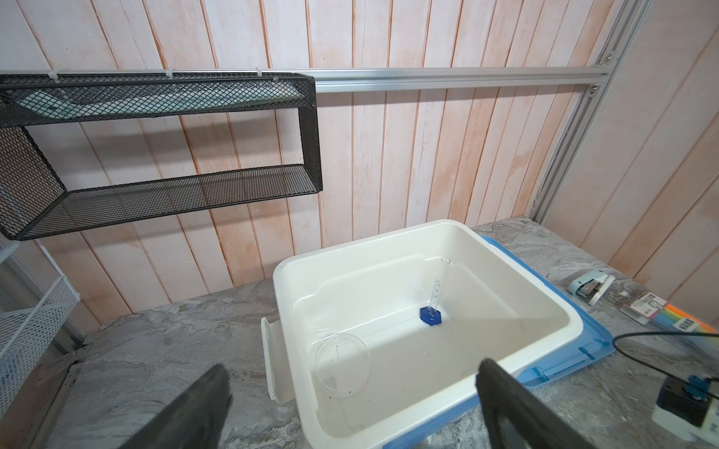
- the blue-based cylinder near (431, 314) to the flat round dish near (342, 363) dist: 19.1 centimeters
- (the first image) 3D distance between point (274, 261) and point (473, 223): 57.5 centimeters
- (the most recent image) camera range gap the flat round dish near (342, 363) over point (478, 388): 32.4 centimeters
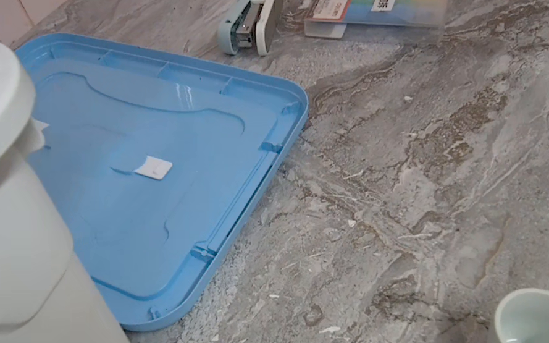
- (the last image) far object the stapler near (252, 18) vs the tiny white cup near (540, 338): the stapler
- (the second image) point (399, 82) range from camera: 40.2 centimeters
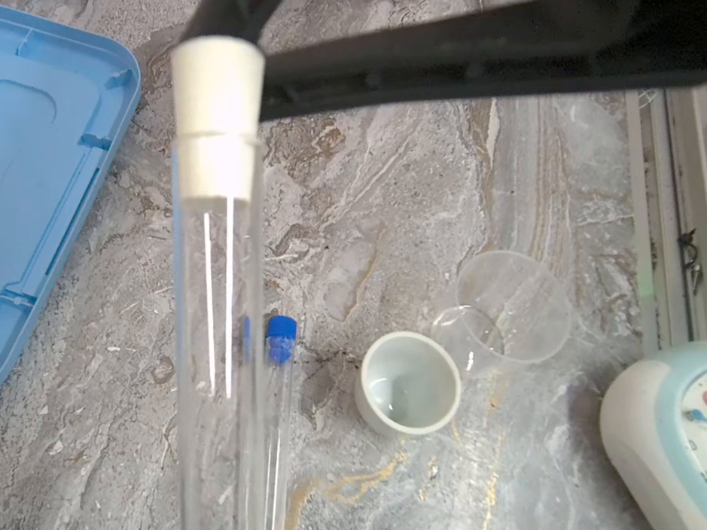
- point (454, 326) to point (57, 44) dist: 30.3 centimeters
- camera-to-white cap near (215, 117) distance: 7.6 centimeters
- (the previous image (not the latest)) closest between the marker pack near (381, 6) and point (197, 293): point (197, 293)
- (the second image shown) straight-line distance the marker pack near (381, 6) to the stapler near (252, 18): 13.0 centimeters
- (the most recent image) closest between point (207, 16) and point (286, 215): point (207, 16)
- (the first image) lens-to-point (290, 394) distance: 24.1 centimeters
